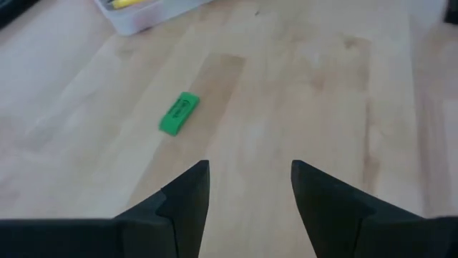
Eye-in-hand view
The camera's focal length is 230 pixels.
1. Looking at the gripper, is the green eraser @ (179, 113) off to its left or its right?
left
2. Camera-to-green eraser @ (179, 113) range? No need to be exact.
9 in
